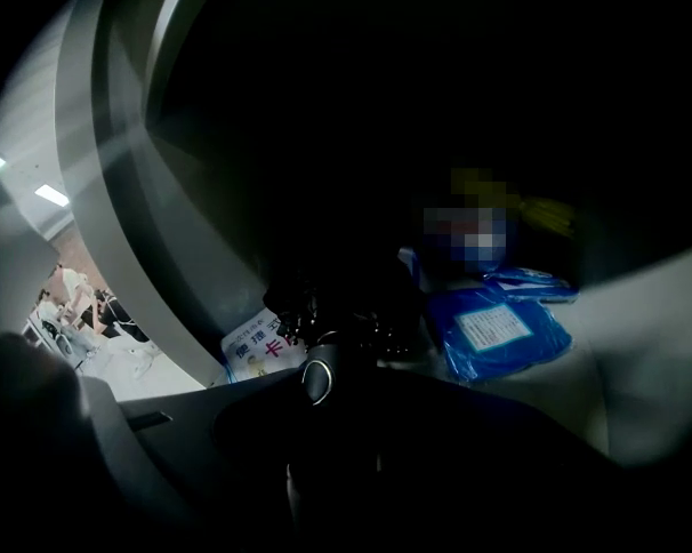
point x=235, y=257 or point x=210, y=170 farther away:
Point x=235, y=257
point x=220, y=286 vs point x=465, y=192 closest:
Point x=220, y=286
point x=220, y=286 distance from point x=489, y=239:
8.4 in
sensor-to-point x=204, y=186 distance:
3.6 in
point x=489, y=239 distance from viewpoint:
4.3 in
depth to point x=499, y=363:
3.4 in
